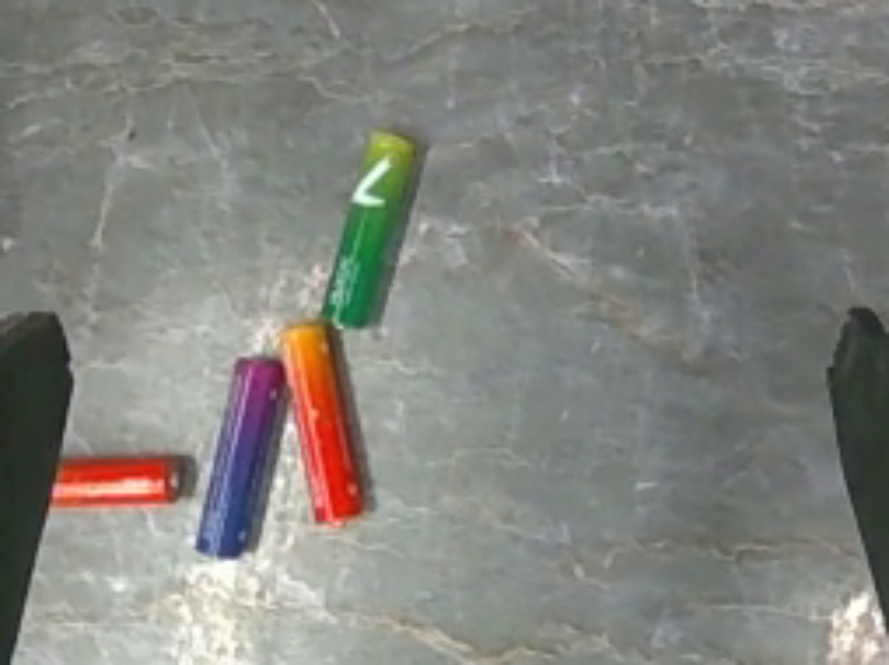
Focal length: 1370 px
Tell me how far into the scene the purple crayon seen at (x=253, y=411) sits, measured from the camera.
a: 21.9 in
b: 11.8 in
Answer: b: 11.8 in
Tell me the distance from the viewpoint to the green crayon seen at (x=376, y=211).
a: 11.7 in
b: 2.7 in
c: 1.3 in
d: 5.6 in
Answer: a: 11.7 in
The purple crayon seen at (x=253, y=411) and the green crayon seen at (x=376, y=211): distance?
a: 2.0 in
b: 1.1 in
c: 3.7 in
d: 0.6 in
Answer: a: 2.0 in
